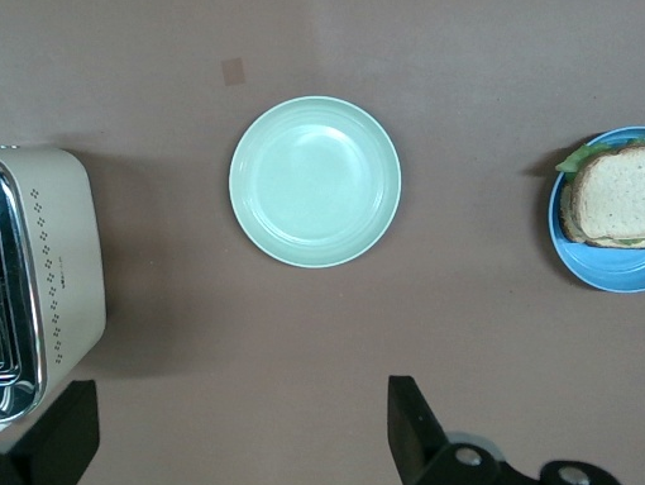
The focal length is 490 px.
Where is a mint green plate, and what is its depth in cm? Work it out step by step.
Position in the image: (314, 179)
Endpoints: (229, 181), (400, 181)
Span in the image = 400 - 229 = 171 px
Real span ≈ 20.0 cm
Depth = focal length · real span / span in the image = 490 · 20.0 / 171 = 57.3 cm
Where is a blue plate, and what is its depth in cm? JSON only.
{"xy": [617, 270], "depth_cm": 60.0}
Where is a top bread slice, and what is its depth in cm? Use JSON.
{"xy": [625, 190], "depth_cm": 56.2}
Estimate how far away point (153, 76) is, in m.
0.578
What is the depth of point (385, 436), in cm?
63.1
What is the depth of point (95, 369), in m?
0.619
